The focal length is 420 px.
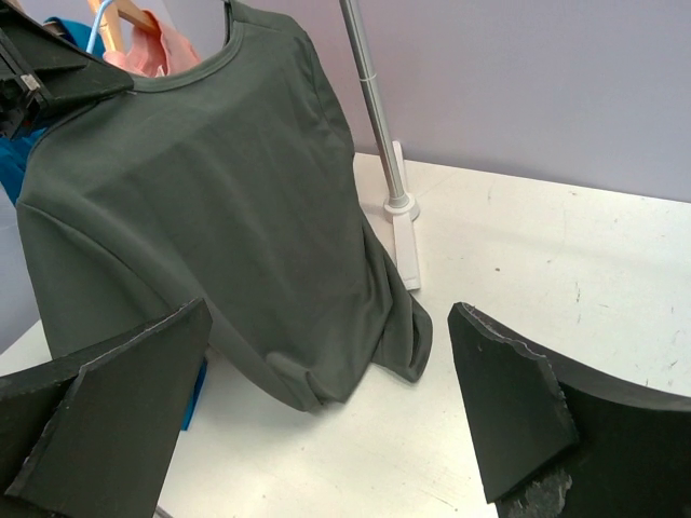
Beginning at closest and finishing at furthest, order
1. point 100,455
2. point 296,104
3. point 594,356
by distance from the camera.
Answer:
1. point 100,455
2. point 296,104
3. point 594,356

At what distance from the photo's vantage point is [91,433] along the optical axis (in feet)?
0.271

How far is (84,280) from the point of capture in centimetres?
31.0

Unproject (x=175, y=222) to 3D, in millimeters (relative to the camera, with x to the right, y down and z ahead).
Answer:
(-140, -35, 347)

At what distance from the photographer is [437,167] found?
0.812 meters

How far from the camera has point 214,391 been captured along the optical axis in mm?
589

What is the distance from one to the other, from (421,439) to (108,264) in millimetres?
376

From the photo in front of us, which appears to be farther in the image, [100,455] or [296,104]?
[296,104]

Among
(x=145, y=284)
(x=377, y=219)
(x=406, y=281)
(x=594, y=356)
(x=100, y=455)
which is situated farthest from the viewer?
(x=377, y=219)

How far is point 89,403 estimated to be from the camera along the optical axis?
8.2 cm

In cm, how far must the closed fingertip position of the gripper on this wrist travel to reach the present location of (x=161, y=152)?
24.9

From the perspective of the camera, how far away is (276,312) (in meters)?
0.449

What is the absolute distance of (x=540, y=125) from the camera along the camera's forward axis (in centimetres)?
67.2

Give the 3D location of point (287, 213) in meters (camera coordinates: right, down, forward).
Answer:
(-0.060, -0.054, 0.441)

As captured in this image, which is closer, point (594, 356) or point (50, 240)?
point (50, 240)

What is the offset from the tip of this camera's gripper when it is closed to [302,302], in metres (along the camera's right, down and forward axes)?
(-0.042, 0.025, 0.327)

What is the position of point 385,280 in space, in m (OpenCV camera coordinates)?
(0.055, 0.020, 0.583)

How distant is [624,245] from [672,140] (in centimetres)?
15.9

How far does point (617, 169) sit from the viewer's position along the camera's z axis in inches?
25.89

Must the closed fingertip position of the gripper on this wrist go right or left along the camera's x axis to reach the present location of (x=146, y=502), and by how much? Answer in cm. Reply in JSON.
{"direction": "left", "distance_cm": 4.5}

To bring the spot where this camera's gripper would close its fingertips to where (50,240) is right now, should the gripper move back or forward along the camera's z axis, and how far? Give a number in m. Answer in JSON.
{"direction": "forward", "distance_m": 0.141}

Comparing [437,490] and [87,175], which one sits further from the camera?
[437,490]

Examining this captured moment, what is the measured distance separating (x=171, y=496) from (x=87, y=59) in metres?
0.473

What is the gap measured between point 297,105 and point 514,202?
434 mm

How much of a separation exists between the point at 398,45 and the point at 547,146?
29.6cm

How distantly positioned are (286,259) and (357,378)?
0.646 ft

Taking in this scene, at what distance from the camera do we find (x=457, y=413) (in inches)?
19.62
